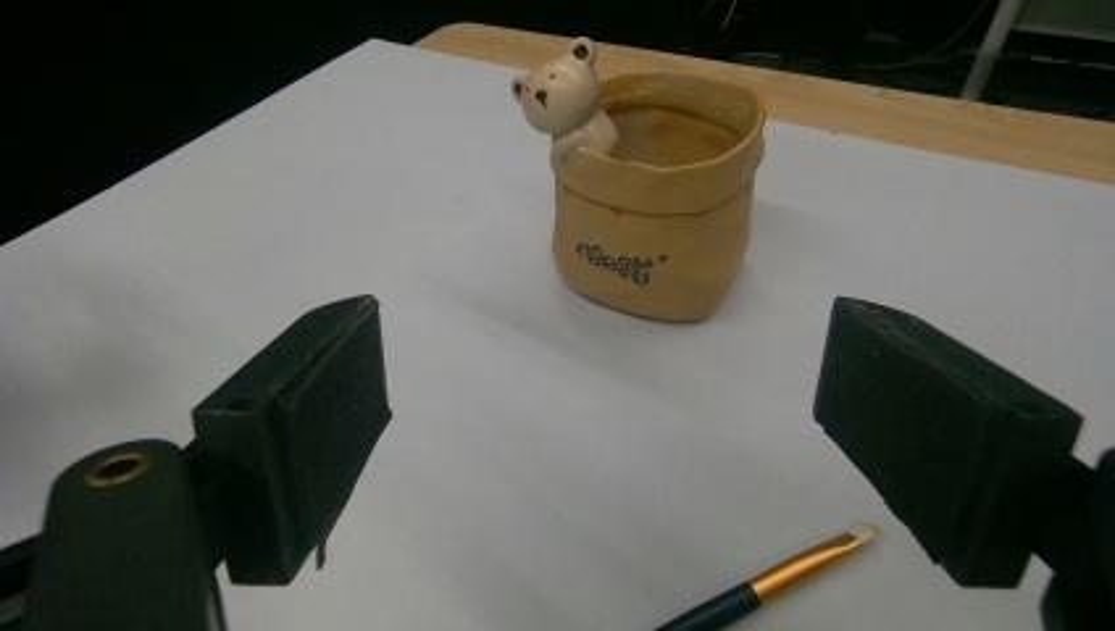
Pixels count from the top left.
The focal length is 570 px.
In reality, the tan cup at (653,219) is 73 millimetres wide.
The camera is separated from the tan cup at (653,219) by 198 millimetres.
